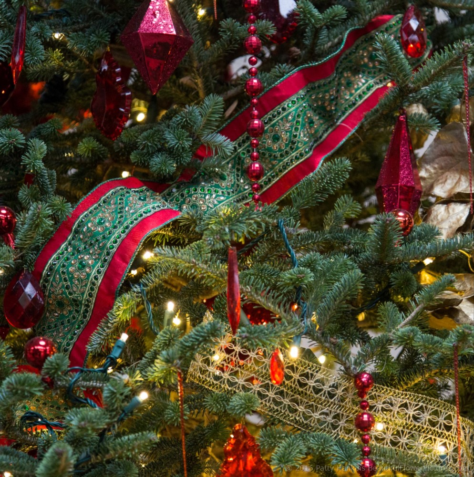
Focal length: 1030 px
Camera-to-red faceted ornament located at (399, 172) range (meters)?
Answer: Close to 1.35 metres.
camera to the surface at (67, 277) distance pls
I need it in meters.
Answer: Its depth is about 1.27 metres.
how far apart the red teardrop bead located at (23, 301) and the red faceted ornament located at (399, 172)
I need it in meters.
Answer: It comes to 0.51 metres.
